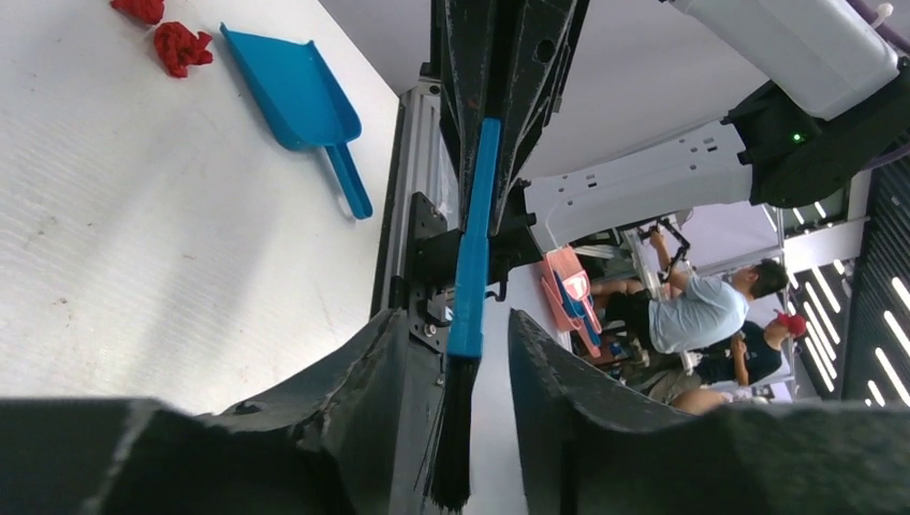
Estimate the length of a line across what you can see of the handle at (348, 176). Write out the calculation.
Actual size: about 7.2 cm
Edge pixels: (335, 145), (365, 218)
Size in the image = sqrt((365 - 335)^2 + (218 - 145)^2) = 79 px
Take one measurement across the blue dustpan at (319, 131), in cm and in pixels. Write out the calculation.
Actual size: about 18.4 cm
Edge pixels: (261, 36), (370, 215)
Size in the image = sqrt((370 - 261)^2 + (215 - 36)^2) = 210 px
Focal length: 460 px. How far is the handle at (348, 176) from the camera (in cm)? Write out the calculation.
Depth = focal length * actual size / size in the image = 460 * 7.2 / 79 = 41.9 cm
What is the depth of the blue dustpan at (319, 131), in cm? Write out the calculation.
Depth = focal length * actual size / size in the image = 460 * 18.4 / 210 = 40.3 cm
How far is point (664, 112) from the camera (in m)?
0.714
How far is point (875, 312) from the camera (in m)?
3.486
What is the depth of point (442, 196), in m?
0.618
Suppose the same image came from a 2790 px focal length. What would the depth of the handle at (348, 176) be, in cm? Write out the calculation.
Depth = focal length * actual size / size in the image = 2790 * 7.2 / 79 = 254.3 cm
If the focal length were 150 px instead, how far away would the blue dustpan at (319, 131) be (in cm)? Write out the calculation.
Depth = focal length * actual size / size in the image = 150 * 18.4 / 210 = 13.1 cm
